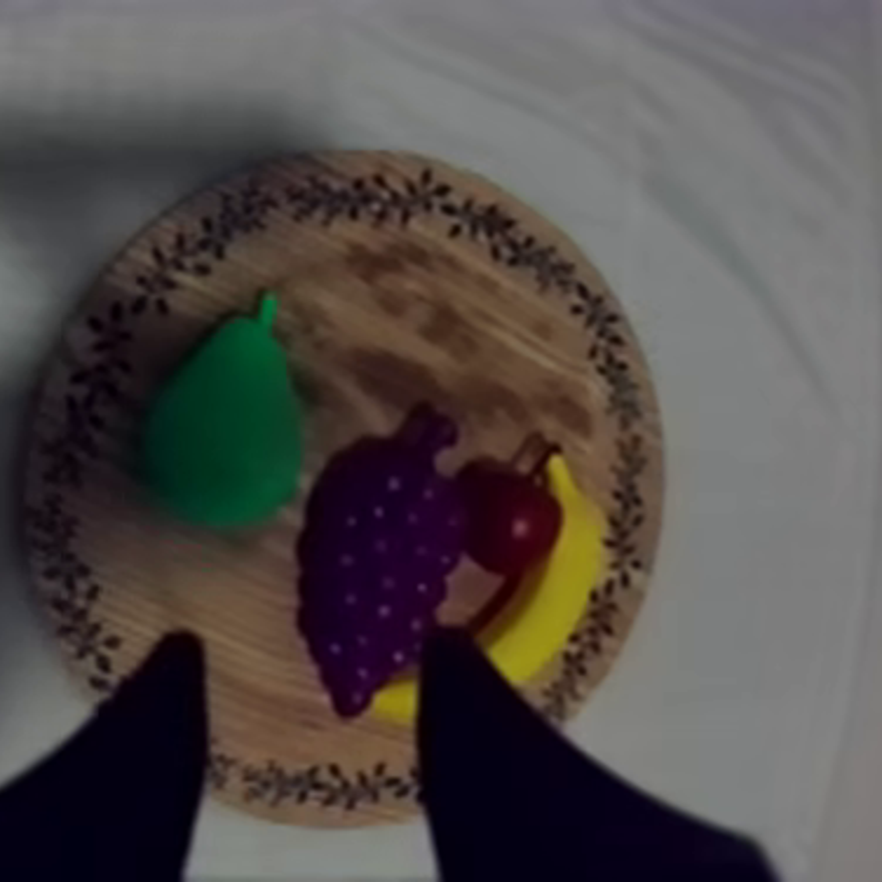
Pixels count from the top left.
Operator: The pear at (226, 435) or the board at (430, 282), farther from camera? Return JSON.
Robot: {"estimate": "board"}
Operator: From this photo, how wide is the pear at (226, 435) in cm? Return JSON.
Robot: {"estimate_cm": 5.8}
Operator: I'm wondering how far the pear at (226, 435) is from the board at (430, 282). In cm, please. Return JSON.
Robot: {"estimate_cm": 12.7}
